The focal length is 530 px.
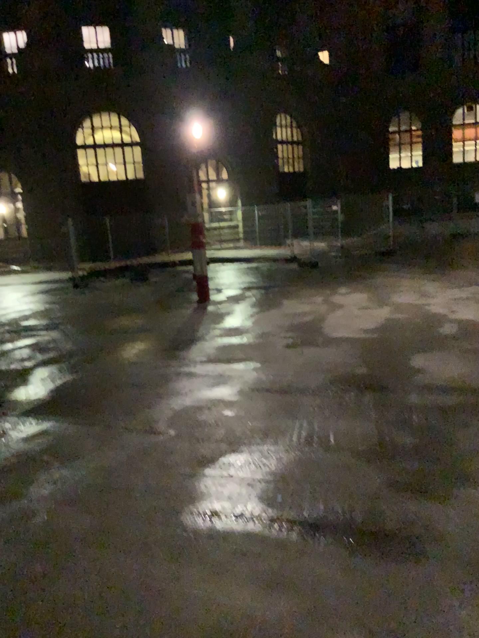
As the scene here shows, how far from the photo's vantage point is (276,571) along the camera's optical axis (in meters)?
2.12

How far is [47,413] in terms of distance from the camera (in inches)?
167

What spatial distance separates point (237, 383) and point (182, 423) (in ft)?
3.22

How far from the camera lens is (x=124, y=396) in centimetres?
457

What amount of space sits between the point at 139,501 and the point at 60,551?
49 cm

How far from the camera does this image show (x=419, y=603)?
74.6 inches

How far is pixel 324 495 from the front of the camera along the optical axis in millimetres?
2688

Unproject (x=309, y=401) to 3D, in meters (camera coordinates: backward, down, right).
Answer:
(-4.15, 0.70, 0.55)

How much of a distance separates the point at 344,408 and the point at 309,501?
1369 millimetres

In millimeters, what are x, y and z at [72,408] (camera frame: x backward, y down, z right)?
(-4332, 789, -1353)

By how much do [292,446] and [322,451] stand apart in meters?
0.20

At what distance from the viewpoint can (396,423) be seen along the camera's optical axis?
356 centimetres

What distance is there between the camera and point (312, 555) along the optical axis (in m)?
2.20

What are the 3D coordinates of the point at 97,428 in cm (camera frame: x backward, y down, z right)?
(-383, 84, -102)

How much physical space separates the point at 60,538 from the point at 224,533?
771 millimetres

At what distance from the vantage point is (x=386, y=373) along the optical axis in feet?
15.3

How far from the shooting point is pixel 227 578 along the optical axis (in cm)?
210

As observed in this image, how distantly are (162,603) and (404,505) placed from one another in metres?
1.23
